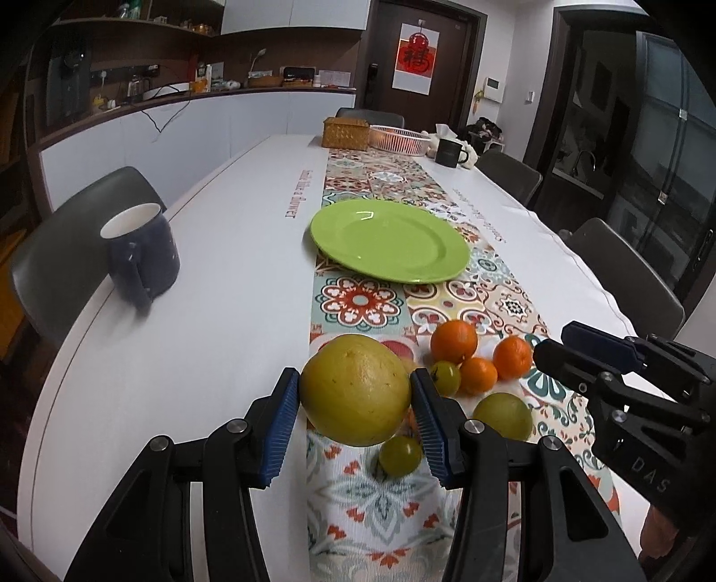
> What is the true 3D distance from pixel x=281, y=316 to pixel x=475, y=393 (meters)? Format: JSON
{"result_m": 0.191}
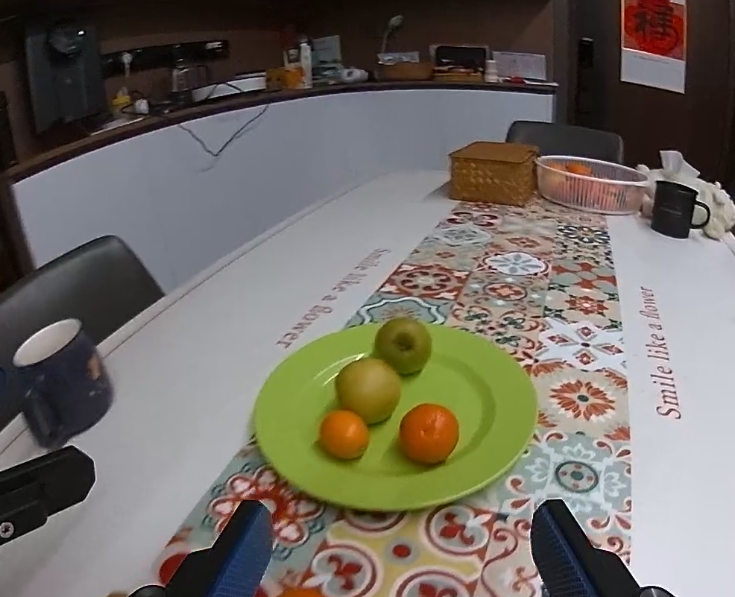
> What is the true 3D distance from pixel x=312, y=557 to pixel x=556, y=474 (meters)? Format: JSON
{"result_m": 0.175}
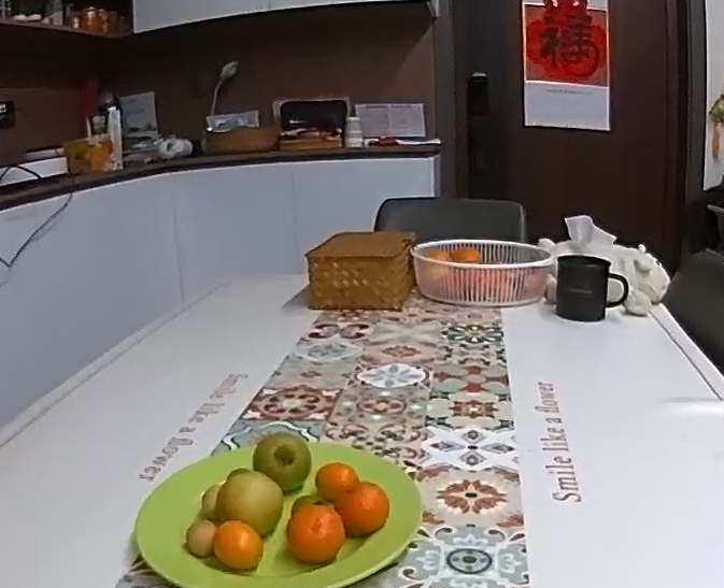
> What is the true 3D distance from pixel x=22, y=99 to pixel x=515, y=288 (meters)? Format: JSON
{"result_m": 1.781}
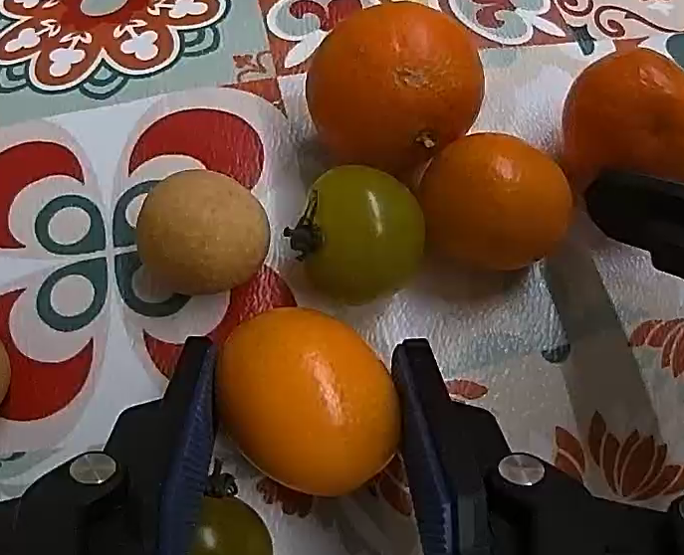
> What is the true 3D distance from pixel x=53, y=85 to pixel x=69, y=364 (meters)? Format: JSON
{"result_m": 0.085}
